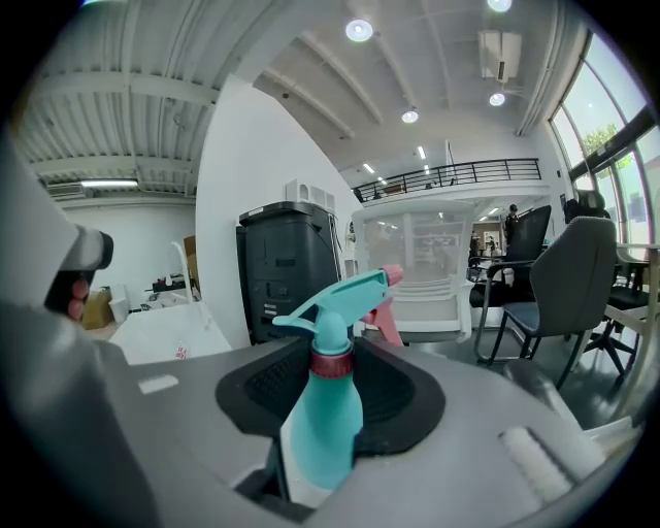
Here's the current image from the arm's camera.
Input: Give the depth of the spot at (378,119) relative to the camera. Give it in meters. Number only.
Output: 4.013
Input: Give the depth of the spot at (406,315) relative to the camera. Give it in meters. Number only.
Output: 0.567
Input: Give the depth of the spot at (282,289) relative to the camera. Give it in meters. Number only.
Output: 0.822
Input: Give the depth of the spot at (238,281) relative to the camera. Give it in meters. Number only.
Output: 0.931
